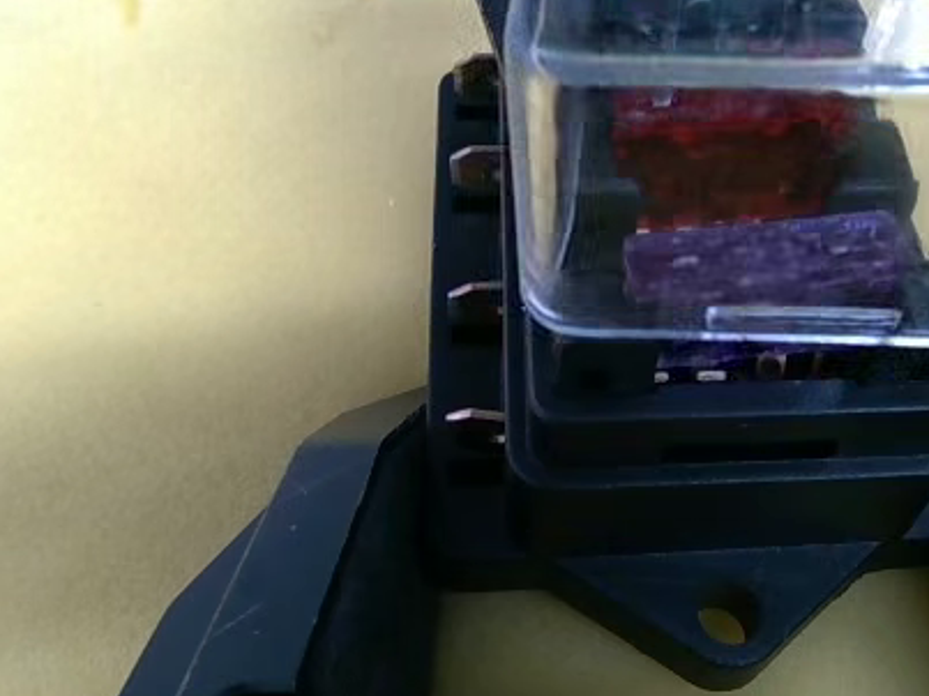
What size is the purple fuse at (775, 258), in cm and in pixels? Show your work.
Physical size ≈ 2.0 cm
Edge pixels: (625, 261), (911, 257)
Size in pixels = √((911 − 625)² + (261 − 257)²) = 286 px
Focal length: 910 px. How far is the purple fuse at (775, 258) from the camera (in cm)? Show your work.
Distance from the camera = focal length × physical size ÷ size in pixels = 910 × 2.0 ÷ 286 = 6.4 cm
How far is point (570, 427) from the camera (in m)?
0.07
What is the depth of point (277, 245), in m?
0.12
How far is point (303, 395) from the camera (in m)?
0.10
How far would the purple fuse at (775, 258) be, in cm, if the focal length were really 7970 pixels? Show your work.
Distance from the camera = focal length × physical size ÷ size in pixels = 7970 × 2.0 ÷ 286 = 55.7 cm
